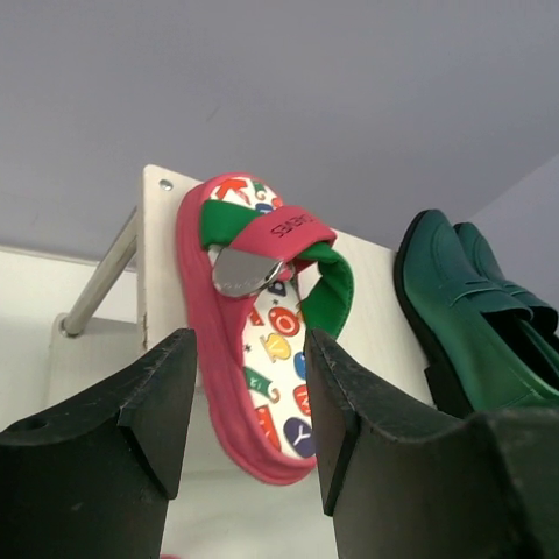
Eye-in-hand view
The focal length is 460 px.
Seen from the camera, is the motion left or right when the hand shifts sideways from where the red flip-flop is to where the loafer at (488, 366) is? right
If this photo were flipped left-to-right, would the loafer appear to the left or right of the red flip-flop? left
If a horizontal line swept up the image from its bottom edge, which would it touch first, the red flip-flop or the loafer? the loafer
